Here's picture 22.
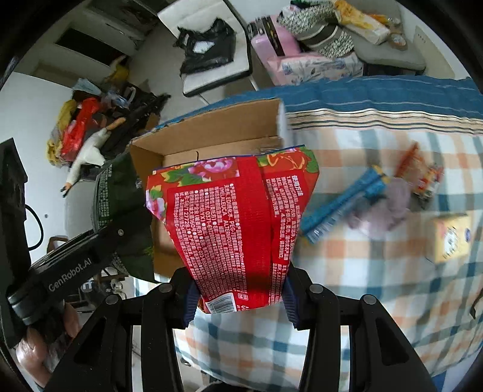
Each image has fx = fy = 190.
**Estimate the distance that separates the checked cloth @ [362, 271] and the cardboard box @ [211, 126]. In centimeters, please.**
34.3 cm

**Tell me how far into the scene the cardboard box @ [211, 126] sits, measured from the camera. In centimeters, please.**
29.5 cm

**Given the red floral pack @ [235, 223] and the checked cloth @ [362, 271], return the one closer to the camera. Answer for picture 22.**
the red floral pack

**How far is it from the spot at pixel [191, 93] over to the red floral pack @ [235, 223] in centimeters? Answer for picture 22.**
108.1 cm

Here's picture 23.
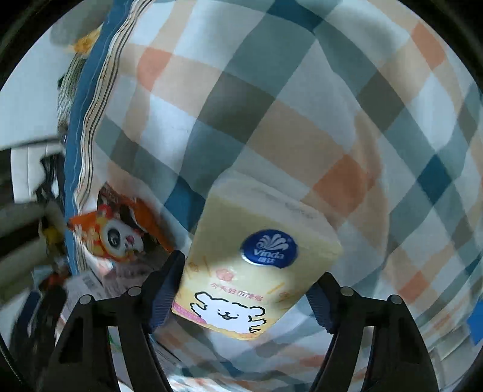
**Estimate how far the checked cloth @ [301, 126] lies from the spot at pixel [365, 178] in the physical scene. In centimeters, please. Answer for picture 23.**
4.8 cm

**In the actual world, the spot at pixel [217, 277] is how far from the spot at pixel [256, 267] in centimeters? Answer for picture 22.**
2.0 cm

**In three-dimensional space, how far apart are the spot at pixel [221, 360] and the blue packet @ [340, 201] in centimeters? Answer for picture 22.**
40.2 cm

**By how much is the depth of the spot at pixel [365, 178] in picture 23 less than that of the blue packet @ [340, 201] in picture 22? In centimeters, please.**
15.7 cm

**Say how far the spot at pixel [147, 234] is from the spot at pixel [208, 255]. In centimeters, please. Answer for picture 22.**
11.0 cm

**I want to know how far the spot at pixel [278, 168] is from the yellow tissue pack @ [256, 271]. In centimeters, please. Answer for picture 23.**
5.5 cm

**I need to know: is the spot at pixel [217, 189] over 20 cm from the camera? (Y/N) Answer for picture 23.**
N

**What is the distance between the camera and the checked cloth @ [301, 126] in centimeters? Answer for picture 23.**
8.7 cm

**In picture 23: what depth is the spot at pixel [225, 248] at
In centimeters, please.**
7.4 cm

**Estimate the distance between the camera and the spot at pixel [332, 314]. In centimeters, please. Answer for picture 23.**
6.2 cm

